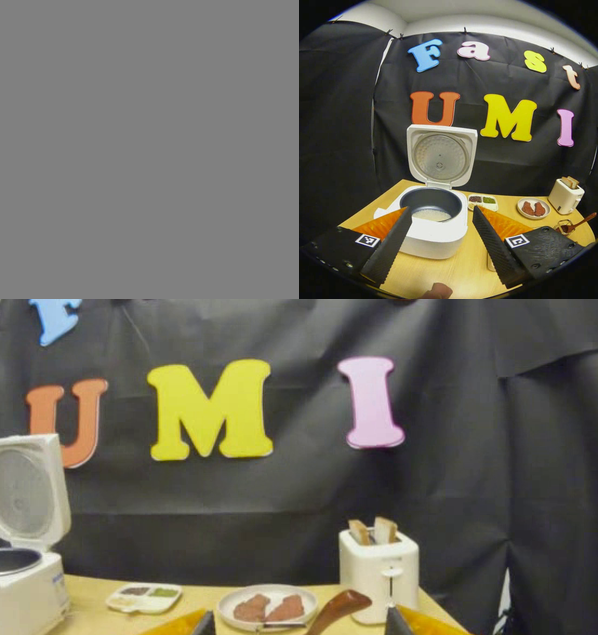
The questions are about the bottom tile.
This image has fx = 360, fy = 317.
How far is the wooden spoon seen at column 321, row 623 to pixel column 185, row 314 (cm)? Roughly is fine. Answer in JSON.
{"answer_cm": 104}

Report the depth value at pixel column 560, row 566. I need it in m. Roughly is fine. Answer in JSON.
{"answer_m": 0.70}

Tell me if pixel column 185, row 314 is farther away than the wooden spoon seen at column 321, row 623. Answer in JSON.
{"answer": true}

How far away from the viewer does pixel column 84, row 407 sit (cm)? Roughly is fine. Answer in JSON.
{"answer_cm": 92}

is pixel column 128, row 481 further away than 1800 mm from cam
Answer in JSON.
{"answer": false}

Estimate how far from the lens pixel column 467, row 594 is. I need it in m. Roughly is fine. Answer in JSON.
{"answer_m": 0.95}

